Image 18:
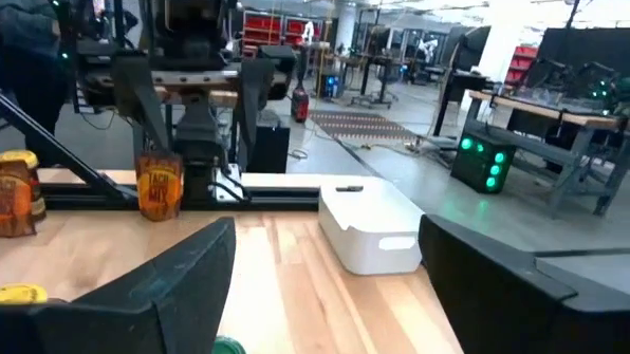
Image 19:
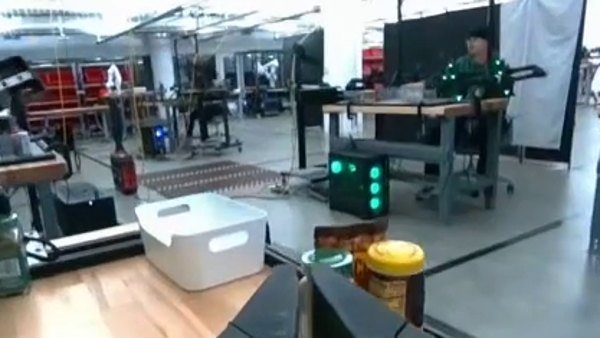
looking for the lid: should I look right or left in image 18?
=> left
